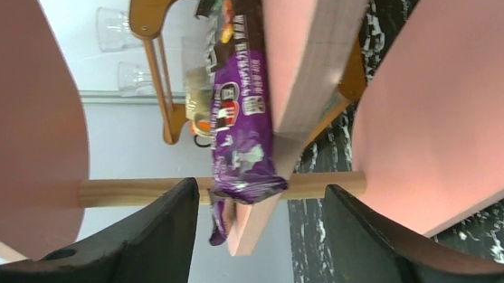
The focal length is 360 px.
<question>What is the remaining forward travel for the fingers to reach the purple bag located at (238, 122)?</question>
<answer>Something like 2.1 cm.</answer>
